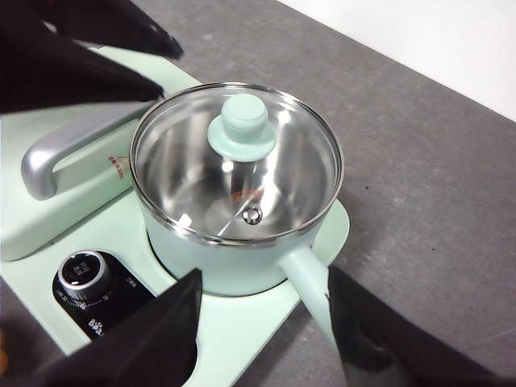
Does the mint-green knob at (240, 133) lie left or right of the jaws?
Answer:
left
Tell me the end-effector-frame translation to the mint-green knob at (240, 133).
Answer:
0.7 inches left / 0.8 inches up / 5.4 inches forward.
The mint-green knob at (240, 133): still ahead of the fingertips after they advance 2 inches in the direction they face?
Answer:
Yes.
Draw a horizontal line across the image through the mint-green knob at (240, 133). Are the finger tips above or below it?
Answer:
Below.
